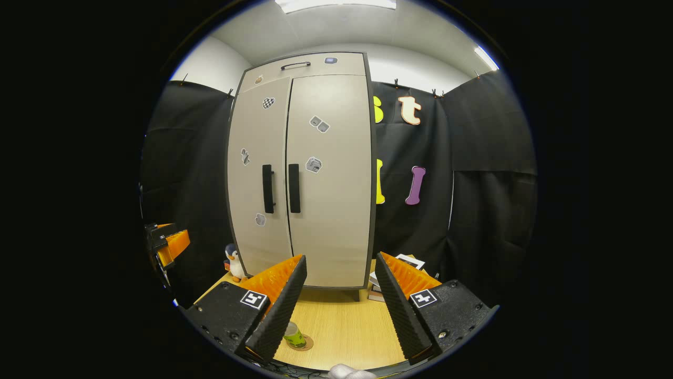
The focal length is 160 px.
The real-world distance between the spot at pixel (296, 237) and the spot at pixel (331, 137) is approximately 32 centimetres.
Of the spot at pixel (331, 137) and the spot at pixel (296, 237), the camera is closer to the spot at pixel (331, 137).
From the lens, the spot at pixel (309, 133) is about 37 centimetres away.
The spot at pixel (297, 125) appears at a camera distance of 36 centimetres.
Ranking the spot at pixel (234, 184) and the spot at pixel (333, 97) by depth, the farther comes out as the spot at pixel (234, 184).
The 3D distance between the spot at pixel (309, 133) and the spot at pixel (339, 213) comes to 25 centimetres.
In camera coordinates, the spot at pixel (339, 213) has a depth of 43 centimetres.
